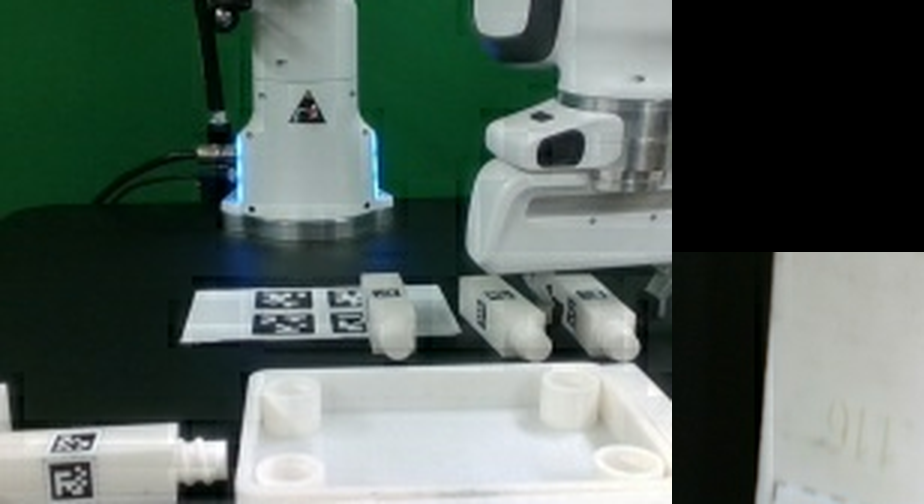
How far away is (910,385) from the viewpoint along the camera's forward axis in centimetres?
5.4

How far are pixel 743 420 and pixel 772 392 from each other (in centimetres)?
3.6

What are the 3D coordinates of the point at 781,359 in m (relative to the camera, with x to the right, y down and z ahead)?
(-0.002, -0.002, 0.055)

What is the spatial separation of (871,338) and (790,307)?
0.039 feet

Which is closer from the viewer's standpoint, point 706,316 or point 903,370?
point 903,370

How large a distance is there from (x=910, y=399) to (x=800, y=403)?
0.054ft

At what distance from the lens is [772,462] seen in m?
0.06

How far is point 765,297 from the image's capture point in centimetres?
8.7

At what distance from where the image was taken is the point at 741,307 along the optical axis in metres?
0.09

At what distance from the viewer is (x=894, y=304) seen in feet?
0.17

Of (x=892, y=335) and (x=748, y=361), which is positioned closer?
(x=892, y=335)

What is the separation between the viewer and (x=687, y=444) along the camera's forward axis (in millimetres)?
92

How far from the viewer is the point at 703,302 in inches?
3.47

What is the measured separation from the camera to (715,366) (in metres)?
0.09

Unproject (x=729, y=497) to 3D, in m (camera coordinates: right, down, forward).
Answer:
(-0.017, 0.017, 0.093)

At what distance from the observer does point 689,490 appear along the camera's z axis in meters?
0.09

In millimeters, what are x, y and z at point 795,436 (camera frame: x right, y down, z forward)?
(0, 5, 57)

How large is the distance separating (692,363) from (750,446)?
0.058 ft

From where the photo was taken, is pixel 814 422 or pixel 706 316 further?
pixel 706 316

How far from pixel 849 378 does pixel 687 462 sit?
0.174ft
